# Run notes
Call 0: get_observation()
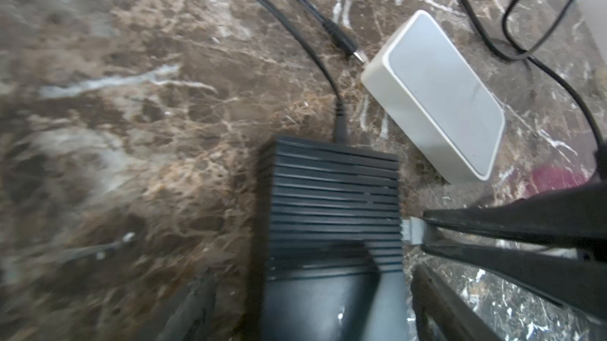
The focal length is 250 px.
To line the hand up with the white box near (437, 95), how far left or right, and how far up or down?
0.082 m to the right and 0.040 m up

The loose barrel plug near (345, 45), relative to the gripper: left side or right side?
right

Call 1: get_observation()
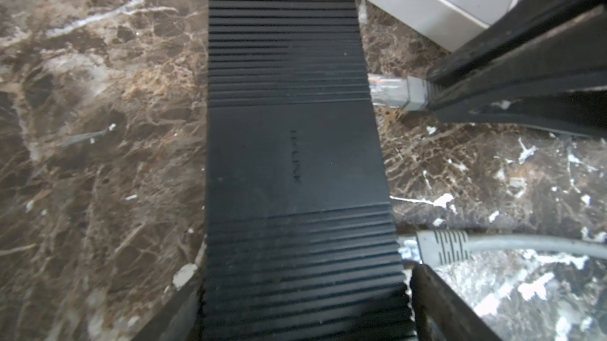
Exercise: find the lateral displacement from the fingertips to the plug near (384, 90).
0.034 m to the right

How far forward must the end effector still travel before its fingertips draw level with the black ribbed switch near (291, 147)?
0.018 m

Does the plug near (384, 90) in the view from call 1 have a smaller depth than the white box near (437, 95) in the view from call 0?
yes

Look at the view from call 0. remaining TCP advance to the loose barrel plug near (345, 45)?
0.103 m

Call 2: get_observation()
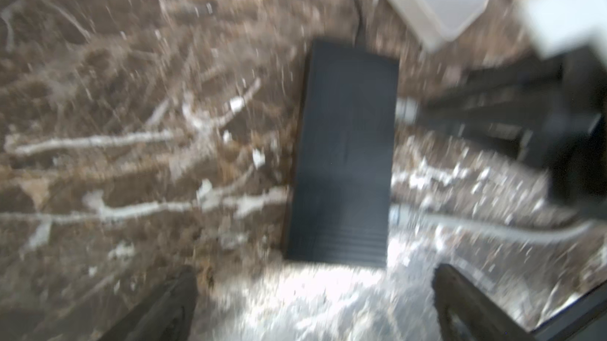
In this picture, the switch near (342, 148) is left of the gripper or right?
right

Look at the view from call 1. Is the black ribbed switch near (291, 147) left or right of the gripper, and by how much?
0.007 m to the left

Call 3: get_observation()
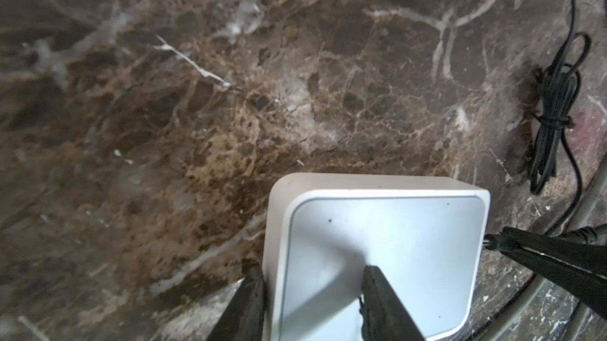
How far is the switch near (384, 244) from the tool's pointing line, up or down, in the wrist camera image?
0.010 m up

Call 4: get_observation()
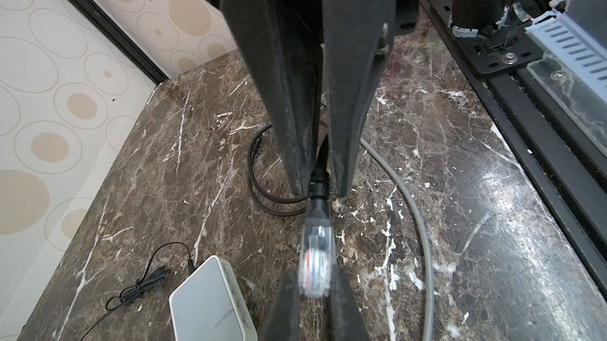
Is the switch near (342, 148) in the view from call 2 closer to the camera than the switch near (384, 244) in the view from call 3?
no

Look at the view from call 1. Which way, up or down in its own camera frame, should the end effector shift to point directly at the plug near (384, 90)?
up

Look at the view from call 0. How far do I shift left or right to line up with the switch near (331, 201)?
0.008 m to the right

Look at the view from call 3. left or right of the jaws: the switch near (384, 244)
right

